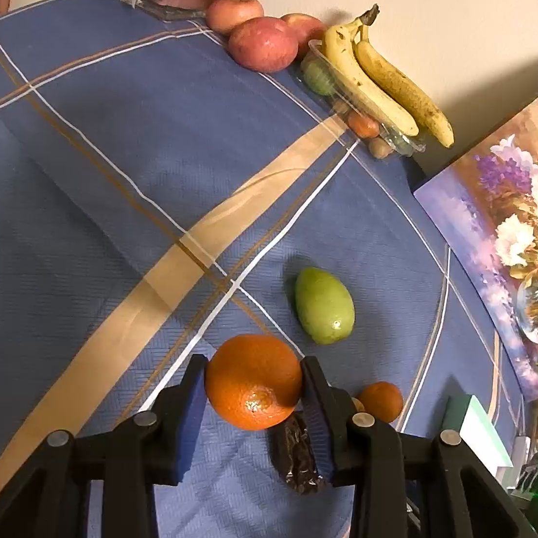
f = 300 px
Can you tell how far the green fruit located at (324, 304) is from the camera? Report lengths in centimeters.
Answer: 17.9
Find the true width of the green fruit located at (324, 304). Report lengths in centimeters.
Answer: 3.6
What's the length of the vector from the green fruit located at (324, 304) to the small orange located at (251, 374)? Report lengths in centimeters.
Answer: 9.5
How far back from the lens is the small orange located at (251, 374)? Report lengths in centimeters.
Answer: 9.8
